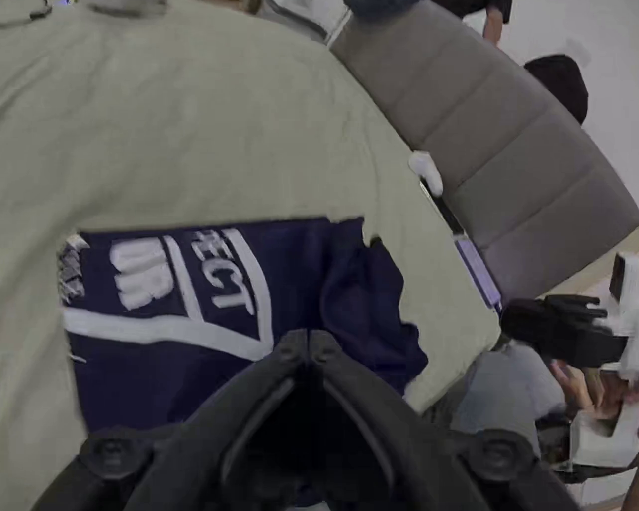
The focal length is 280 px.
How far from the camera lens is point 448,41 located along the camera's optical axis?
54.0 centimetres

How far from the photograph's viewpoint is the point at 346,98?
0.65 m

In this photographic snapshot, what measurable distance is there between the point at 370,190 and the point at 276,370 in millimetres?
416

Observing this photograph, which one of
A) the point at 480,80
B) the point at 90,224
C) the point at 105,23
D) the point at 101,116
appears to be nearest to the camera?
the point at 90,224

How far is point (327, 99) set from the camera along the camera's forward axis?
58.0cm

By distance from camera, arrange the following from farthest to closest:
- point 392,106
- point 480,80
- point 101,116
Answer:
1. point 392,106
2. point 480,80
3. point 101,116

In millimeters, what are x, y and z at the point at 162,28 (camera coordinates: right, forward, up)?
(-324, 388, 454)

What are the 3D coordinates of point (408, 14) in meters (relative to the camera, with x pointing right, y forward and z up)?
(0.277, 0.604, 0.707)

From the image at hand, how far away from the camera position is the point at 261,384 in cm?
8.0

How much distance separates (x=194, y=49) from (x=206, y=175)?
34.1 centimetres

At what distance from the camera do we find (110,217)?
8.07 inches

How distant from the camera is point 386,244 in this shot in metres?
0.41

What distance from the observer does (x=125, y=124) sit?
252mm

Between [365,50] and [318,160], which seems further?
[365,50]

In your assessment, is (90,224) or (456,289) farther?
(456,289)

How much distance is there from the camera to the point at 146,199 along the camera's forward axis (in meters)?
0.23

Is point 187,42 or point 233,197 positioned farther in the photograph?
point 187,42

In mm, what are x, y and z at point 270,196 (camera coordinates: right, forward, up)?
(-59, 328, 70)

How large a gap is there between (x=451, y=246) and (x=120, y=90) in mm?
628

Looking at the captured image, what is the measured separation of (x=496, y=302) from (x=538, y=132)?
36.7 centimetres

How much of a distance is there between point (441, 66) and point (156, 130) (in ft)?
2.25

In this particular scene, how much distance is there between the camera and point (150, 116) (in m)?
0.28

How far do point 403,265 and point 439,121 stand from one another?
0.44 m
